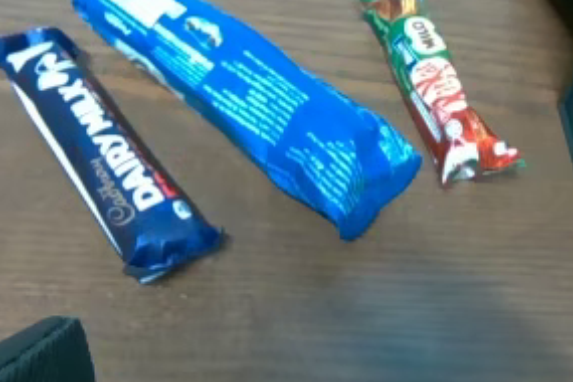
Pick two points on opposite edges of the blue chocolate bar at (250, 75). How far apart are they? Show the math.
Physical span ~ 4.1 cm
Endpoints: (214, 122), (273, 46)
Span in the image = sqrt((273 - 214)**2 + (122 - 46)**2) = 96 px
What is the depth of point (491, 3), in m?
0.399
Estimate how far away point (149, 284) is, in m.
0.243
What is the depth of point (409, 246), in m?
0.269
